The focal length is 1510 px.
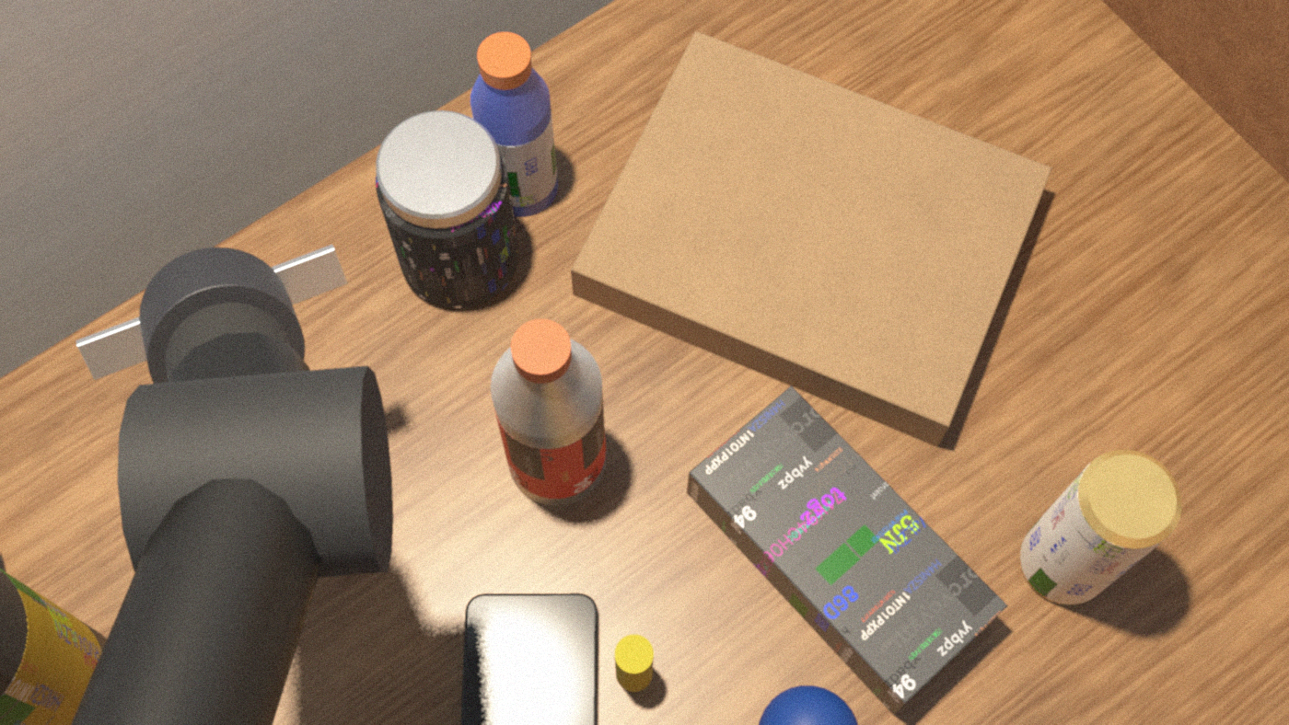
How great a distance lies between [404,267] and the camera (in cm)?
92.5

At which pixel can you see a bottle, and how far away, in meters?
[517,120], 0.876 meters

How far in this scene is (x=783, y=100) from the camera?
971 mm

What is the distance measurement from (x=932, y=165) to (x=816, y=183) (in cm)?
7.5

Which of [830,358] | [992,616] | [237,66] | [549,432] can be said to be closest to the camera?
[549,432]

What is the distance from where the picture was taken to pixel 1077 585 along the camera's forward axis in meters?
0.843

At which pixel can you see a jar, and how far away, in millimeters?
[447,208], 844 millimeters

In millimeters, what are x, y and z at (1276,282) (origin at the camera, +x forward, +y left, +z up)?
(967, -405, 51)

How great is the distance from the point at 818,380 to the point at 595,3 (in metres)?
0.467

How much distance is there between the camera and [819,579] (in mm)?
849

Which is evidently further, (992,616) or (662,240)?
(662,240)

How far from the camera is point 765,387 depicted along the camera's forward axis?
937 millimetres

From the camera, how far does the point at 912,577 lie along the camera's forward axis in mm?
850

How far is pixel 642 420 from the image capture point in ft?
3.045

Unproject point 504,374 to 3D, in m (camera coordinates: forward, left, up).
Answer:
(0.786, 0.073, -0.006)

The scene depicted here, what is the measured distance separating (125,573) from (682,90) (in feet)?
1.490

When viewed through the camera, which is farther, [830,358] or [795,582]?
[830,358]

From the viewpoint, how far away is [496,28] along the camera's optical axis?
117.1 centimetres

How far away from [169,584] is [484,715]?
13.71 inches
